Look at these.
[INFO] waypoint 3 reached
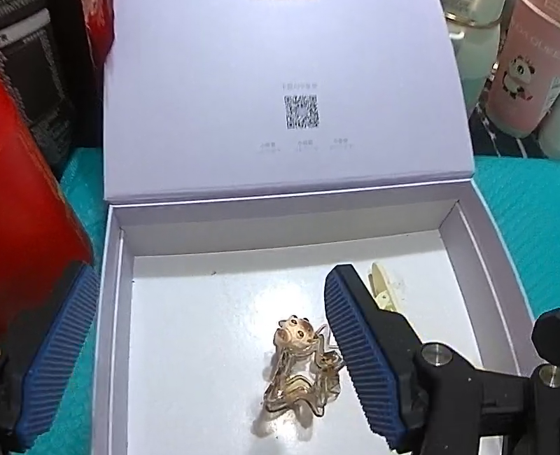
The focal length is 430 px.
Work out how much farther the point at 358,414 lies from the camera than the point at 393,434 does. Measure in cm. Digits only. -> 15
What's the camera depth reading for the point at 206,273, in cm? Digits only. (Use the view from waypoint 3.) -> 26
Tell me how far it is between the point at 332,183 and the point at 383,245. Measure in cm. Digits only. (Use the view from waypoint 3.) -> 7
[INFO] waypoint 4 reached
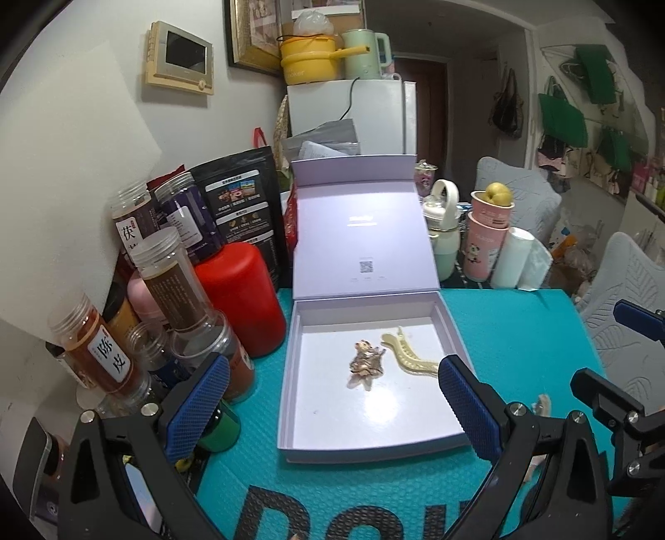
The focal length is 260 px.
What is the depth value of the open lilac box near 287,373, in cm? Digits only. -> 28
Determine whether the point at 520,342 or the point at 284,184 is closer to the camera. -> point at 520,342
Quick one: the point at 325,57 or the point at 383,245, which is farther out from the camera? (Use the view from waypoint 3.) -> point at 383,245
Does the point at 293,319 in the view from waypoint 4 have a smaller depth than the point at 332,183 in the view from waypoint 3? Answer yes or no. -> No.
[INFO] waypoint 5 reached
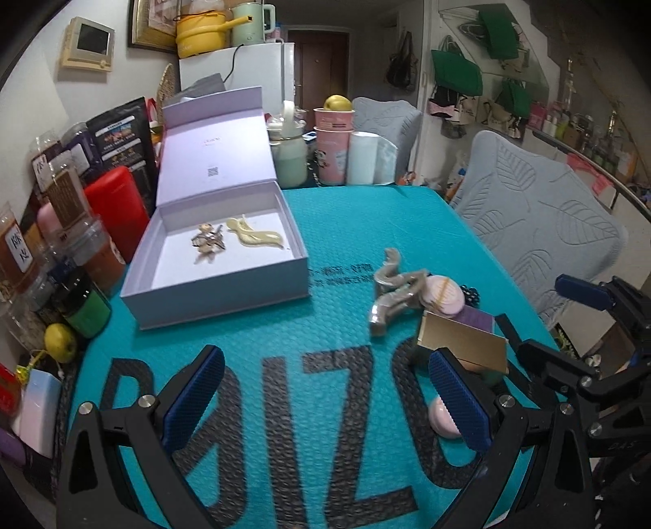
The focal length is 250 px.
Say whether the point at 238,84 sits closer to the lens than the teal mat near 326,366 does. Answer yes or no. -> No.
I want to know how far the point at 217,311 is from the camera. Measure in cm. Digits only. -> 26
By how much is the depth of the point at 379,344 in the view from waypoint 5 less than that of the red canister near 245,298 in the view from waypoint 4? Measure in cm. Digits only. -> 6
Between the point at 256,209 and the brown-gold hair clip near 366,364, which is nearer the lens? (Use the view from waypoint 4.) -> brown-gold hair clip near 366,364
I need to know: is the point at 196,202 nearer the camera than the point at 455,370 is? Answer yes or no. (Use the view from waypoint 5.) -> No.
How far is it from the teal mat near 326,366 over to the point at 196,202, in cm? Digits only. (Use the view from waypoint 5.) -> 34
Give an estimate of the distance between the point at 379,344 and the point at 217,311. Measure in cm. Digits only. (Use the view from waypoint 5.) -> 18
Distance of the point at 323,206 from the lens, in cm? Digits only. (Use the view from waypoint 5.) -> 45
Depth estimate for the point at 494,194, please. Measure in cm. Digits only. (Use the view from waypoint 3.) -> 32
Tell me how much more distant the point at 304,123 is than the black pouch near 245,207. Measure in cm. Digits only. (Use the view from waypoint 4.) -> 50
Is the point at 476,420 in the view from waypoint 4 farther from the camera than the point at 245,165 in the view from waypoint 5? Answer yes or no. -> No.
